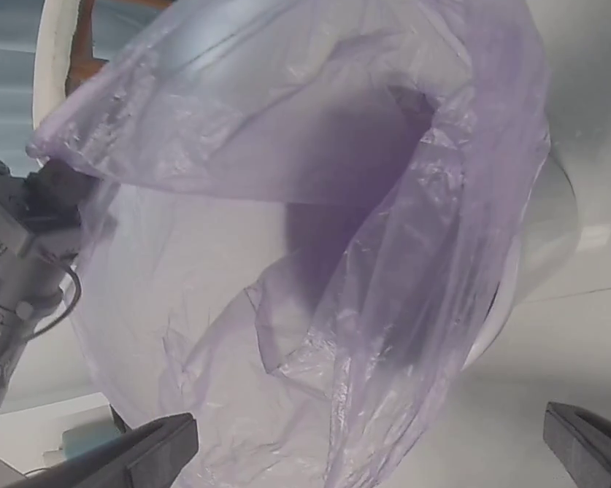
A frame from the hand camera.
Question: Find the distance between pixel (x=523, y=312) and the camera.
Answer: About 0.406 m from the camera.

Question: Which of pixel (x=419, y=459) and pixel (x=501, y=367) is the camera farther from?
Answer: Pixel (x=419, y=459) is the farther one.

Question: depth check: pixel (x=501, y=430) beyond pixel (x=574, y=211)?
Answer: Yep

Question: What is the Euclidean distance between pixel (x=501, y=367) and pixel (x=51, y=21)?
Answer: Roughly 0.676 m in a straight line.

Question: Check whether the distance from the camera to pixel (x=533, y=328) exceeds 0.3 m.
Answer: Yep

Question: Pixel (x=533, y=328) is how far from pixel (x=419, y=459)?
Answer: About 0.311 m apart.

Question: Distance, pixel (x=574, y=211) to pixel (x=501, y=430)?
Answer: Estimated: 0.304 m.

